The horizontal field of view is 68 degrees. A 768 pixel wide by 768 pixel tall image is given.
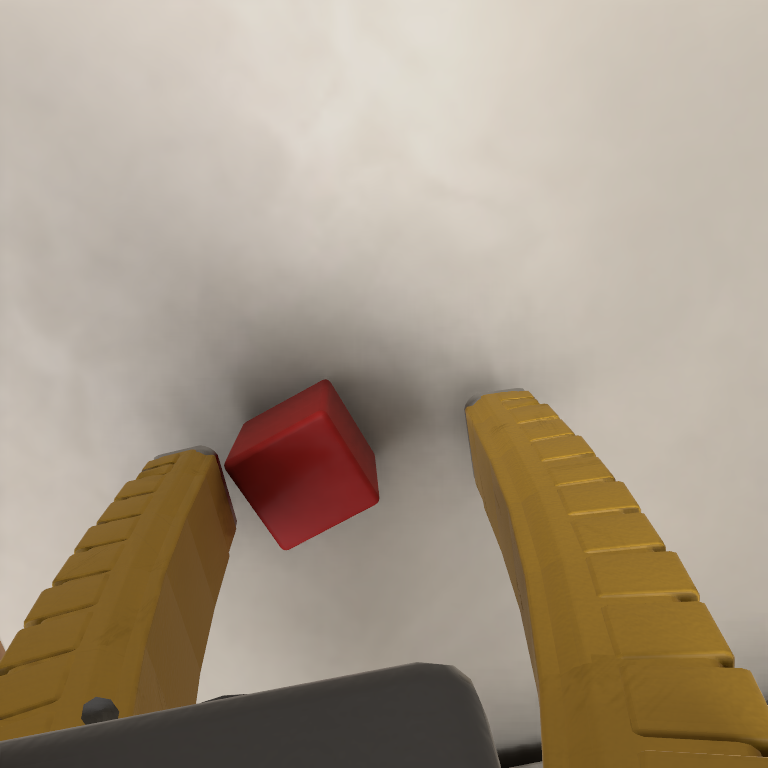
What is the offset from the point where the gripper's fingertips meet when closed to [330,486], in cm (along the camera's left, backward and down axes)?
(0.5, 0.1, 0.5)

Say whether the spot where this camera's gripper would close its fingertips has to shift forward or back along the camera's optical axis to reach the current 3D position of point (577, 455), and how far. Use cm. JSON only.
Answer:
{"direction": "back", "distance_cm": 4.9}

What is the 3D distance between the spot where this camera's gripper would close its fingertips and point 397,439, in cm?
3.6

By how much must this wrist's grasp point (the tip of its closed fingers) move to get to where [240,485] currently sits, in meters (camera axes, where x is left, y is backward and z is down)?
(0.031, 0.003, 0.005)

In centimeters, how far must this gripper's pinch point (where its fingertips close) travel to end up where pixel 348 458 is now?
0.5

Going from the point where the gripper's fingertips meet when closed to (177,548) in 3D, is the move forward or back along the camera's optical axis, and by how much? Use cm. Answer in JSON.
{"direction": "back", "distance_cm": 4.9}

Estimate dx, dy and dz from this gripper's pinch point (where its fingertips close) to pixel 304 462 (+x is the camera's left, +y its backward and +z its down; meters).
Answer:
(0.012, 0.004, -0.002)

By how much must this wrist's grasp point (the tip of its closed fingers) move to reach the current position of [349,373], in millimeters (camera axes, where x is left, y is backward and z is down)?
(1, -24, -28)

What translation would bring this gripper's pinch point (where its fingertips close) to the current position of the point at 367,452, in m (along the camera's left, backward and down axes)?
(-0.005, -0.021, -0.002)

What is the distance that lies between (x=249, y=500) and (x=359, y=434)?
0.141ft

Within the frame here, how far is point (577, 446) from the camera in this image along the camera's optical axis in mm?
121

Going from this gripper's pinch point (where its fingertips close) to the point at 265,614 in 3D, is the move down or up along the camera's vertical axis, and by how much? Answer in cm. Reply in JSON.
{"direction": "down", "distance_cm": 6.3}

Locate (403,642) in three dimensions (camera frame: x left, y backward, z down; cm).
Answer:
(-0.8, -22.5, 10.2)

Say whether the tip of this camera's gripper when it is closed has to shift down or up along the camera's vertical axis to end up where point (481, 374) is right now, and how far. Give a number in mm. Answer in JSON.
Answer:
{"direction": "up", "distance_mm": 28}

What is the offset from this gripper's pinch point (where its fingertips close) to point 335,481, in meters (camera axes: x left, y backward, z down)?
(0.004, 0.002, 0.004)

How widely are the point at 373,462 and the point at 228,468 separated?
49 mm

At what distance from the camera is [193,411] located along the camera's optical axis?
0.192 metres

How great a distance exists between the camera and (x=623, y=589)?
0.259ft

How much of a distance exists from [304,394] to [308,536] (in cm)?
4.5

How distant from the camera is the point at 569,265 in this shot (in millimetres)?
185
